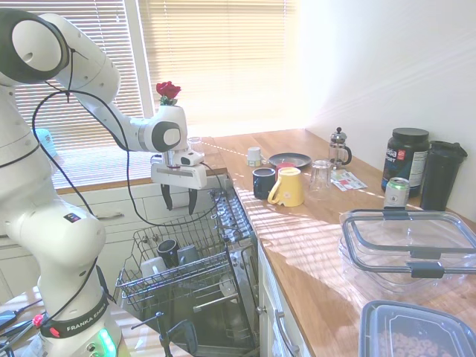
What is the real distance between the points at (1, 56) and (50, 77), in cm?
6.5
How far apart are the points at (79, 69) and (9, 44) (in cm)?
15.7
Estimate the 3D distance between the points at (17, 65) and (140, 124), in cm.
38.5
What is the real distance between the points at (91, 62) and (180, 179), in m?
0.440
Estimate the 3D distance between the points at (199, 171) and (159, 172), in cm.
15.6
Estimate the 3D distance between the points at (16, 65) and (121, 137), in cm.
40.3
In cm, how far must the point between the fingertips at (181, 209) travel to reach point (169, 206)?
4.2
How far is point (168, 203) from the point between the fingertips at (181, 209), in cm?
4.8
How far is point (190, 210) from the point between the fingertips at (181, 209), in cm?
5.0
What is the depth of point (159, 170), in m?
0.961
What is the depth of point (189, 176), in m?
0.911
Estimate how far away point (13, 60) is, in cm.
41.4
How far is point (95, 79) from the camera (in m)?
0.585
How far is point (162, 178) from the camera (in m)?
0.962
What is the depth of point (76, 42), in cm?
54.0
